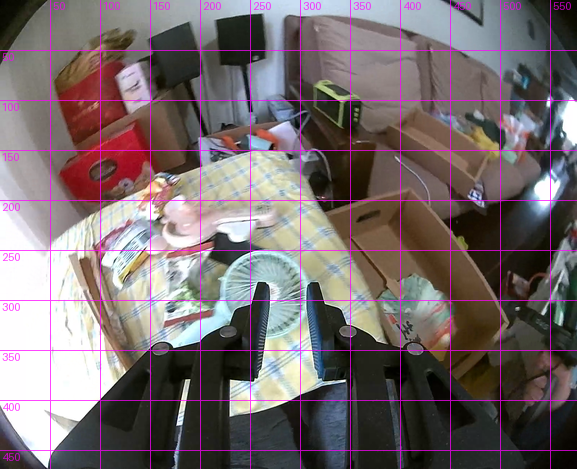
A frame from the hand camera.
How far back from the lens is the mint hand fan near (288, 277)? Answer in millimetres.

206 mm.

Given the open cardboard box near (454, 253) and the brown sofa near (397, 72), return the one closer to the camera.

The open cardboard box.

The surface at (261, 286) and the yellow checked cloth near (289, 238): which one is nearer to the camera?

The surface at (261, 286).

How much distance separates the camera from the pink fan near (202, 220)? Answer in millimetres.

267 mm.

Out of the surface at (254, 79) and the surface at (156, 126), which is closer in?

The surface at (156, 126).

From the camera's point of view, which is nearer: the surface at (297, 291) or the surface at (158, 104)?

The surface at (297, 291).

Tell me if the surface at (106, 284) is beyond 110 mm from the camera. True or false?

True.

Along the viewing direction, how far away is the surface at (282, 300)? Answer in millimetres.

196 mm.

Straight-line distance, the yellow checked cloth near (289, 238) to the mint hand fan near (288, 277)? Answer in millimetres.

80 mm.

